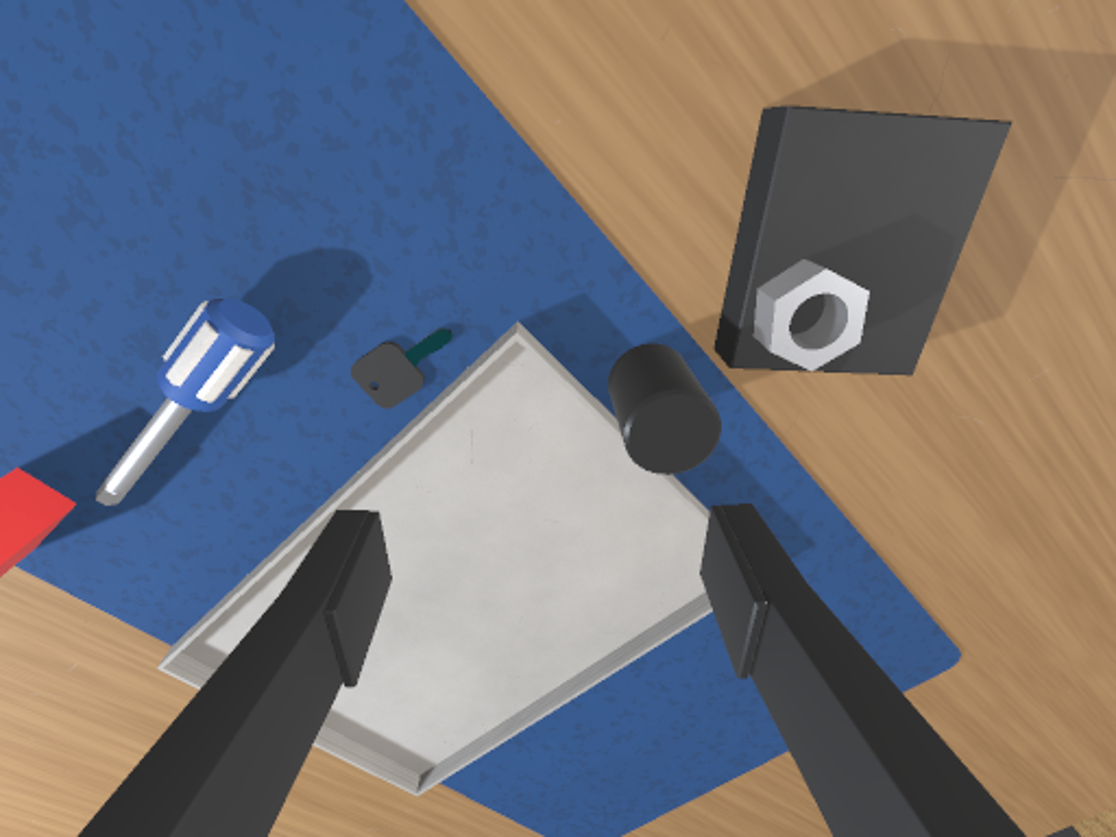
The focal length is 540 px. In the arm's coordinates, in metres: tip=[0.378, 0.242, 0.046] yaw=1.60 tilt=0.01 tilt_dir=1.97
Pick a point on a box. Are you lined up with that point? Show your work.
Box: pixel (857, 225)
Spot straight below the gripper: (541, 364)
Offset right in the image ≈ 0.112 m
Offset up in the image ≈ 0.058 m
Image right, in the arm's axes = (cos(yaw), sin(yaw)) = (cos(1.60), sin(1.60)) = (-0.029, 1.000)
Image up, in the arm's axes = (-sin(yaw), cos(yaw)) = (-1.000, -0.029)
Move = offset right × image right + offset up × image up = 0.112 × (-0.029, 1.000) + 0.058 × (-1.000, -0.029) = (-0.061, 0.110) m
Target = tip + move = (0.378, 0.242) + (-0.061, 0.110) = (0.317, 0.352) m
Distance to move = √((-0.061)² + 0.110²) = 0.126 m
Lined up (within 0.02 m)? 0.126 ≥ 0.02, so no
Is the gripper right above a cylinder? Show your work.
Cylinder: pixel (663, 410)
Spot straight below the gripper: (541, 364)
Offset right in the image ≈ 0.042 m
Offset up in the image ≈ 0.000 m
Image right, in the arm's axes = (cos(yaw), sin(yaw)) = (cos(1.60), sin(1.60)) = (-0.029, 1.000)
Image up, in the arm's axes = (-sin(yaw), cos(yaw)) = (-1.000, -0.029)
Move = offset right × image right + offset up × image up = 0.042 × (-0.029, 1.000) + 0.000 × (-1.000, -0.029) = (-0.001, 0.042) m
Target = tip + move = (0.378, 0.242) + (-0.001, 0.042) = (0.377, 0.284) m
Distance to move = √((-0.001)² + 0.042²) = 0.042 m
Lined up (within 0.02 m)? 0.042 ≥ 0.02, so no
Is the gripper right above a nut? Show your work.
Nut: pixel (827, 330)
Spot straight below the gripper: (541, 364)
Offset right in the image ≈ 0.105 m
Offset up in the image ≈ 0.023 m
Image right, in the arm's axes = (cos(yaw), sin(yaw)) = (cos(1.60), sin(1.60)) = (-0.029, 1.000)
Image up, in the arm's axes = (-sin(yaw), cos(yaw)) = (-1.000, -0.029)
Move = offset right × image right + offset up × image up = 0.105 × (-0.029, 1.000) + 0.023 × (-1.000, -0.029) = (-0.026, 0.104) m
Target = tip + move = (0.378, 0.242) + (-0.026, 0.104) = (0.352, 0.346) m
Distance to move = √((-0.026)² + 0.104²) = 0.107 m
Lined up (within 0.02 m)? 0.107 ≥ 0.02, so no
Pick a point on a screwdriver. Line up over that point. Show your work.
Screwdriver: pixel (197, 380)
Spot straight below the gripper: (541, 364)
Offset right in the image ≈ -0.130 m
Offset up in the image ≈ 0.004 m
Image right, in the arm's axes = (cos(yaw), sin(yaw)) = (cos(1.60), sin(1.60)) = (-0.029, 1.000)
Image up, in the arm's axes = (-sin(yaw), cos(yaw)) = (-1.000, -0.029)
Move = offset right × image right + offset up × image up = -0.130 × (-0.029, 1.000) + 0.004 × (-1.000, -0.029) = (0.000, -0.130) m
Target = tip + move = (0.378, 0.242) + (0.000, -0.130) = (0.378, 0.112) m
Distance to move = √(0.000² + (-0.130)²) = 0.130 m
Lined up before the move (within 0.02 m)? 0.130 ≥ 0.02, so no
